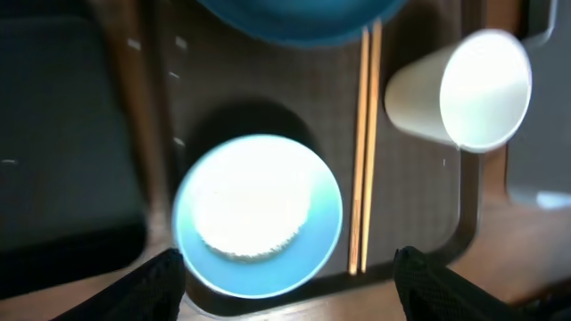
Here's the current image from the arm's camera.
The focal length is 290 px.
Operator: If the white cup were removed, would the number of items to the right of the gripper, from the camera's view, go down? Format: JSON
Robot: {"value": "yes"}
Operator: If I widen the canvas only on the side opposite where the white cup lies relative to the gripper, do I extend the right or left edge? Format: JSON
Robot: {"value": "left"}
